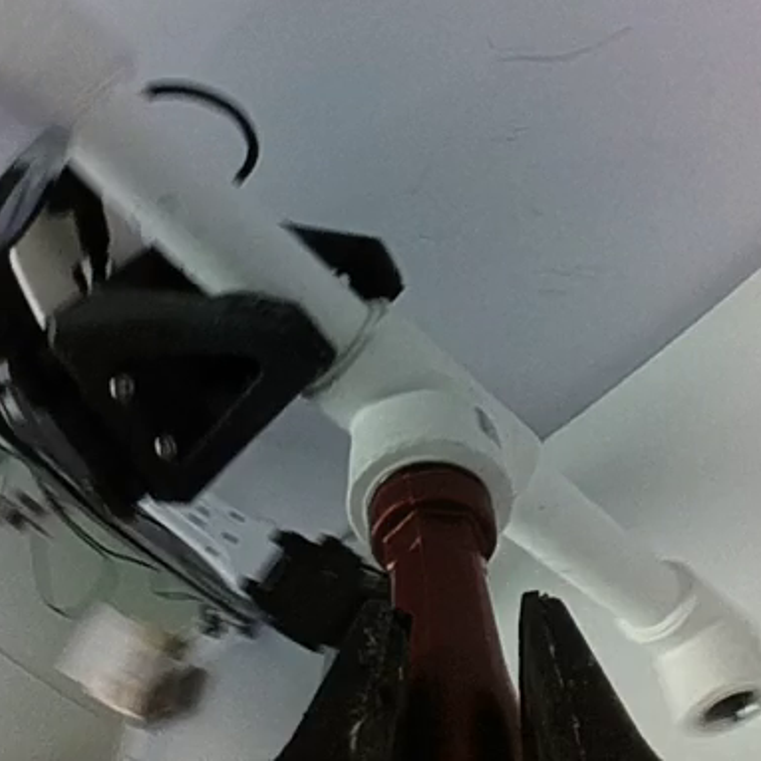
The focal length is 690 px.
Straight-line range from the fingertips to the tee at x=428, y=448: 2.0 inches.
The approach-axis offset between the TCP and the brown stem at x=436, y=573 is 0.6 inches.
